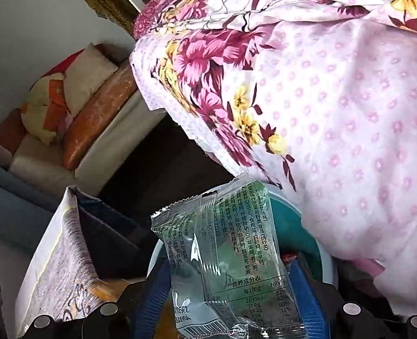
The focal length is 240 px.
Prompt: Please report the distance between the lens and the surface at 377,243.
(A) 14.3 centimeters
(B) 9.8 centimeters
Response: B

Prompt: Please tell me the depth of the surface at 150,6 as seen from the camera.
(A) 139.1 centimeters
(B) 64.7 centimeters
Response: B

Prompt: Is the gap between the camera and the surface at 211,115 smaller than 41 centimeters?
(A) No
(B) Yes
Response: B

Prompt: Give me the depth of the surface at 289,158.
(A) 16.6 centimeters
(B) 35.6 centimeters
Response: A

